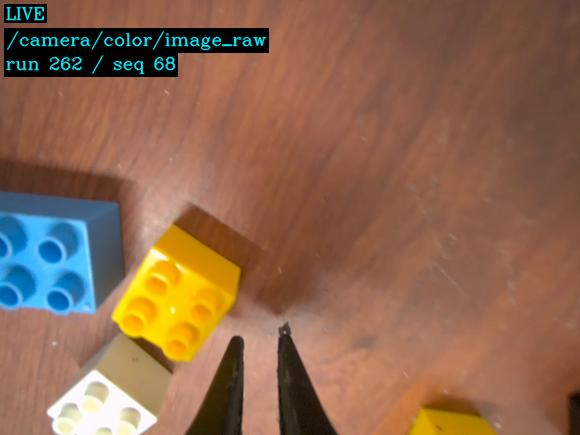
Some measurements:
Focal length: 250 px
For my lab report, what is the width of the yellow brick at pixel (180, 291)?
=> approximately 1 inch
